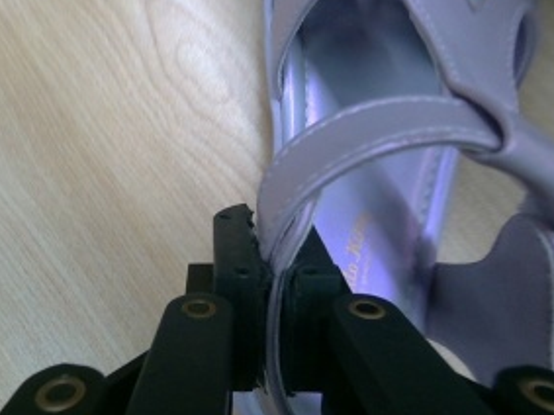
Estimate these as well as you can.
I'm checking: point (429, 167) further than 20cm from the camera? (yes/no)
no
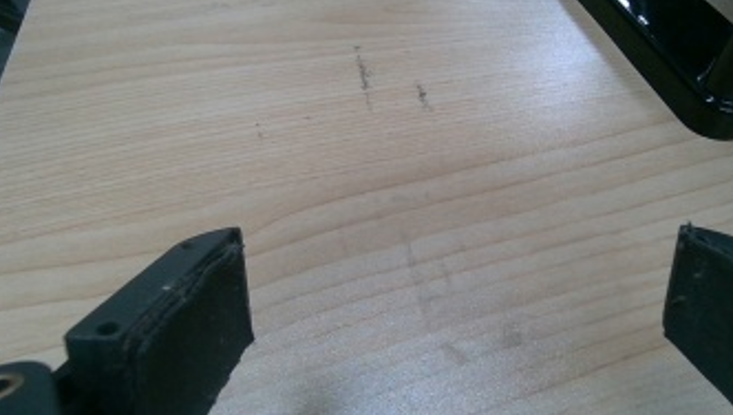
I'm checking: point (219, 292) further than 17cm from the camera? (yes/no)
no
